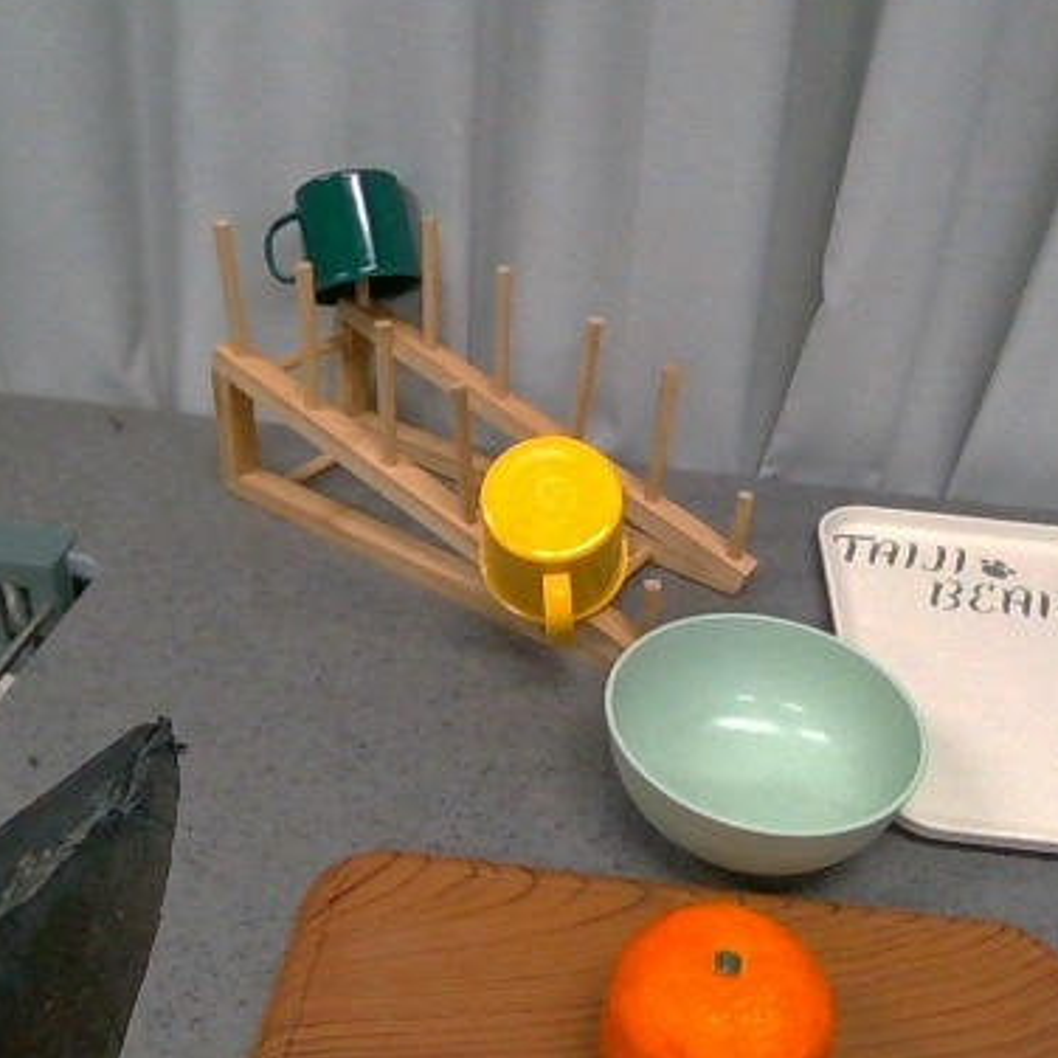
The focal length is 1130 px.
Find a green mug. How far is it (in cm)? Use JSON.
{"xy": [353, 215], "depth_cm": 69.1}
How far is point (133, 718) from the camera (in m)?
0.539
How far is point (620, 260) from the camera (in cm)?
70.9
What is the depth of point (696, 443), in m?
0.758
